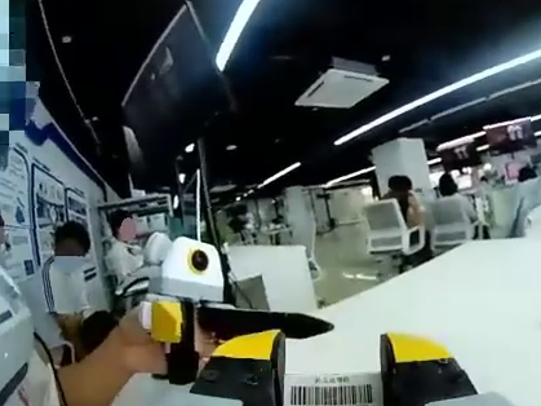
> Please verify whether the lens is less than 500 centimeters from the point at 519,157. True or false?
True
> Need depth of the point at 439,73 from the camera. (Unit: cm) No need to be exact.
Maybe 294 centimeters.
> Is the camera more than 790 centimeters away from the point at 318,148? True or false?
False
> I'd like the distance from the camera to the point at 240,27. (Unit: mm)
1913 millimeters or so.
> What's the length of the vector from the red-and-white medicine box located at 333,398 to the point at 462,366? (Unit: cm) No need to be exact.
About 29 centimeters.
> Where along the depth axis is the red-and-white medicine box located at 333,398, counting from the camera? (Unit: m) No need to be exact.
Roughly 0.08 meters.
